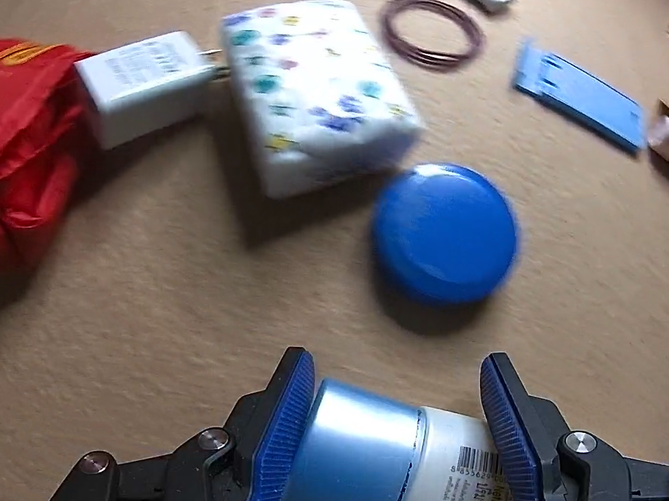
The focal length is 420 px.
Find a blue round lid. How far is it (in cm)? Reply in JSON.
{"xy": [444, 241], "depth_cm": 13.2}
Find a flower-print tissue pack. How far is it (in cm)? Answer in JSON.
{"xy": [320, 91], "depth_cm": 12.3}
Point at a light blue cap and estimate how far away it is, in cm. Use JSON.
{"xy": [368, 466], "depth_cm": 8.5}
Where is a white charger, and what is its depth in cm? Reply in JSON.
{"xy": [143, 95], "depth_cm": 11.8}
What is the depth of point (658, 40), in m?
0.242
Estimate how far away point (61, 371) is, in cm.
10.3
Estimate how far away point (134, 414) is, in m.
0.105
